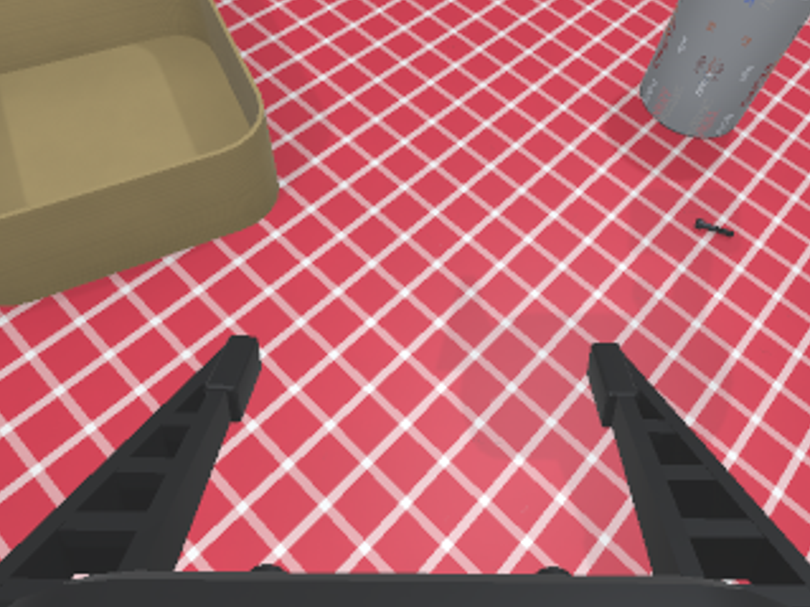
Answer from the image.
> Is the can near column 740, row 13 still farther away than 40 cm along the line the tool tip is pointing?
No
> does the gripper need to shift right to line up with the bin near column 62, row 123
No
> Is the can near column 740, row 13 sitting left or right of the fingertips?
right
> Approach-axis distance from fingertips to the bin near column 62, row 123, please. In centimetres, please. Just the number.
23
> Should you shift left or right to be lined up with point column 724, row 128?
right
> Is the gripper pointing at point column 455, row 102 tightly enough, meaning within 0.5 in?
No
